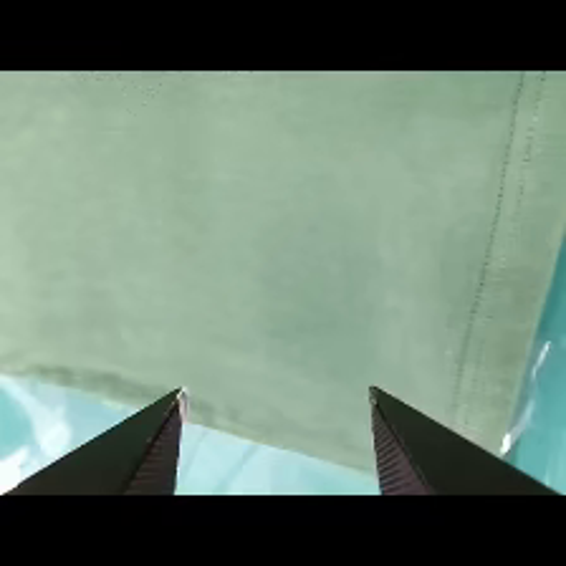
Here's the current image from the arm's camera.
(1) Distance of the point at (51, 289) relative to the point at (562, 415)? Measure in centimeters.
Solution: Around 23.8 centimeters, point to point.
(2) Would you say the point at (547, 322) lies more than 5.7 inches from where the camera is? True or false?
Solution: true
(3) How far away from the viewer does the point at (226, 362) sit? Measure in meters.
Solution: Approximately 0.268 meters.
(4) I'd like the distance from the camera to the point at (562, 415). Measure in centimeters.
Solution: The point at (562, 415) sits about 21.1 centimeters away.
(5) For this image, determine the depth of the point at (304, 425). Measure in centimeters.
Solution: Close to 25.9 centimeters.
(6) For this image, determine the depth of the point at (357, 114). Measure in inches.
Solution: The depth is 8.3 inches.
